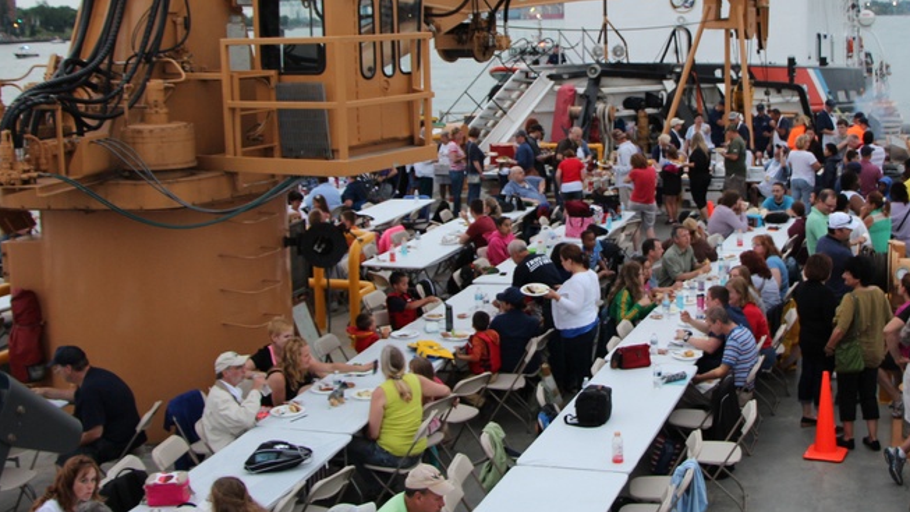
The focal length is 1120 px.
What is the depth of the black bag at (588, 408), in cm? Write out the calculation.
Edges: (564, 416), (610, 416)
Actual size ≈ 31.2 cm
Apparent size = 610 − 564 = 46 px
Depth = focal length × actual size ÷ apparent size = 1120 × 31.2 ÷ 46 = 759.7 cm
